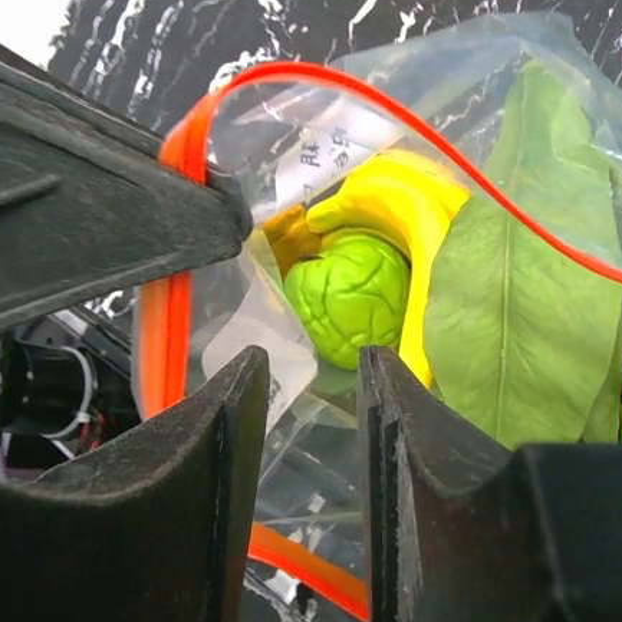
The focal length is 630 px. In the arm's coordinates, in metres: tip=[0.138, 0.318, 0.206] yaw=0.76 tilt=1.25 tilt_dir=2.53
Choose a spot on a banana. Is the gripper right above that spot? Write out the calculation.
Banana: pixel (401, 197)
Where the gripper would land: (517, 423)
Offset right in the picture: about -0.025 m
Offset up in the picture: about 0.097 m
Picture right, in the arm's axes = (cos(yaw), sin(yaw)) = (cos(0.76), sin(0.76)) = (0.725, 0.689)
Picture up, in the arm's axes = (-sin(yaw), cos(yaw)) = (-0.689, 0.725)
Move = offset right * picture right + offset up * picture up = -0.025 * (0.725, 0.689) + 0.097 * (-0.689, 0.725) = (-0.085, 0.053) m
Target = tip + move = (0.138, 0.318) + (-0.085, 0.053) = (0.053, 0.371) m
Length of the move = sqrt((-0.085)^2 + 0.053^2) = 0.100 m
Lined up (within 0.02 m)? 0.100 >= 0.02, so no
